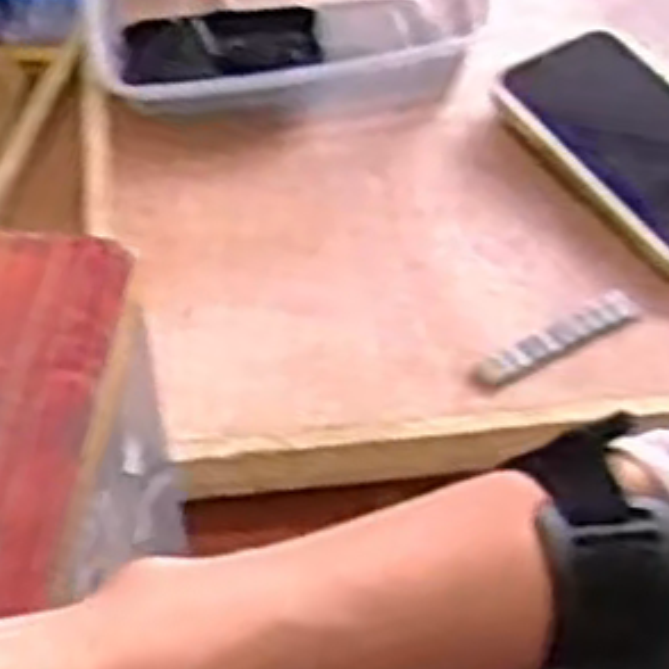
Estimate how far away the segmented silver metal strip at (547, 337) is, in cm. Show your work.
Endpoints: (473, 384), (632, 301)
Physical span ≈ 8.3 cm
Apparent span = √((632 − 473)² + (384 − 301)²) = 179 px
Focal length ≈ 1590 px
Depth = focal length × physical span / apparent span = 1590 × 8.3 / 179 = 73.7 cm
